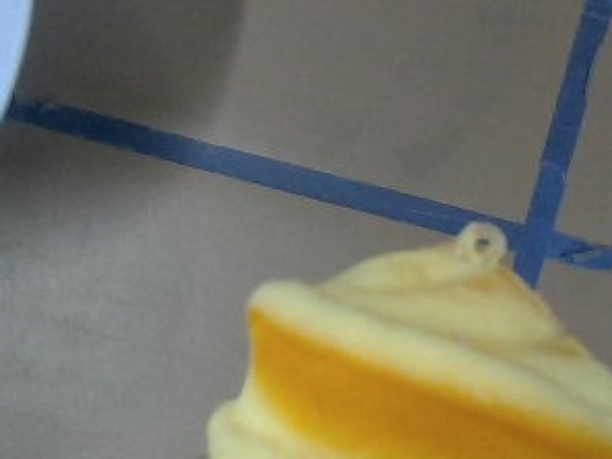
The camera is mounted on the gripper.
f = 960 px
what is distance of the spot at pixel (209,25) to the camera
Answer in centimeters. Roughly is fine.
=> 34
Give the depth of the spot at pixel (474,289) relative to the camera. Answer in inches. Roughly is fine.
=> 6
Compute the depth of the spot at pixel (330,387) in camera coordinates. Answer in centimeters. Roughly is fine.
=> 13
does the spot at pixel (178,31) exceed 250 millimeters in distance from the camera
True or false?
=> true
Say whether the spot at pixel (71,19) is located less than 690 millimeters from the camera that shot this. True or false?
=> true
